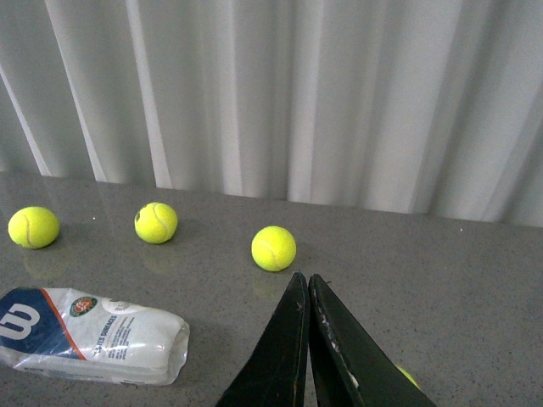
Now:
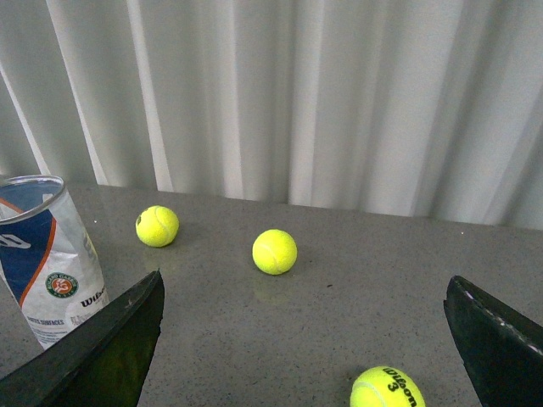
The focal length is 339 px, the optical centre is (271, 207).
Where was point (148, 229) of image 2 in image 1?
[147, 225]
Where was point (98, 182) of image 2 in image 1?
[97, 179]
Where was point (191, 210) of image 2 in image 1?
[190, 207]
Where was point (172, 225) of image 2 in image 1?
[171, 221]
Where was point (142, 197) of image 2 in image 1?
[141, 193]
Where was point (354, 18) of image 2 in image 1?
[353, 14]
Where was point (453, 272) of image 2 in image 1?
[452, 269]
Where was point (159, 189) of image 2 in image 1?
[158, 186]
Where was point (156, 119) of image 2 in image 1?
[155, 117]
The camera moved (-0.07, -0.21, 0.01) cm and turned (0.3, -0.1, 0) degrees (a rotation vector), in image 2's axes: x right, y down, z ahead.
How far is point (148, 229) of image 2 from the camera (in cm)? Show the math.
In image 1: (147, 225)
Lens distortion: small
With the camera's turn undone = (147, 225) rotated by (-0.3, 0.1, 0) degrees = (148, 227)
Shift in y = 227 - 229 = -2 px, too small to triangulate
Estimated depth ≈ 53.6 cm
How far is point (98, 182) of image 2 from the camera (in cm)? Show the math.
In image 1: (97, 179)
Lens distortion: small
With the camera's turn undone = (97, 179) rotated by (-0.3, 0.1, 0) degrees = (98, 181)
Shift in y = 181 - 182 = -1 px, too small to triangulate
Estimated depth ≈ 74.7 cm
